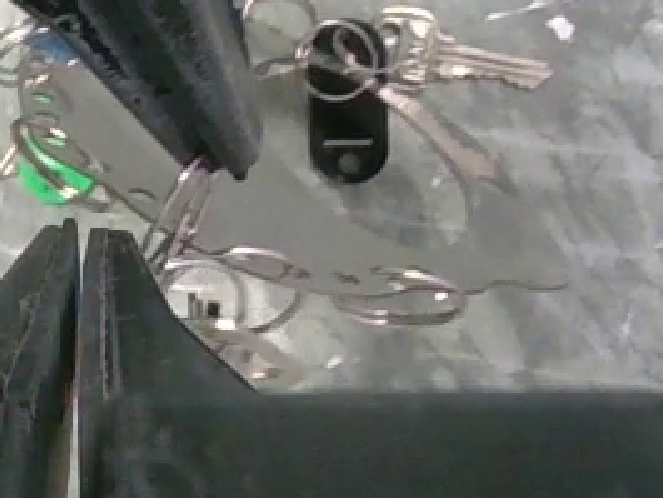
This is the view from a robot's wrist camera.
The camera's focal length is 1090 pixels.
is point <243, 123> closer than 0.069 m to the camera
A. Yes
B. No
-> B.
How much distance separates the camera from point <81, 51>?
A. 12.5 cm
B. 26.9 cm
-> A.
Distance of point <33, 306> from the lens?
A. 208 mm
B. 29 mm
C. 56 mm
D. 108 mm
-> D.
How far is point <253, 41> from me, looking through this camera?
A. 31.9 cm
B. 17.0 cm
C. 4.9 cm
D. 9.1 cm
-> A.
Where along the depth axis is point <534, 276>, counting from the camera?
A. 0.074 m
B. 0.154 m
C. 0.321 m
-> C.
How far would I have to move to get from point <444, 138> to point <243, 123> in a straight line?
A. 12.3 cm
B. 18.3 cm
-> B.
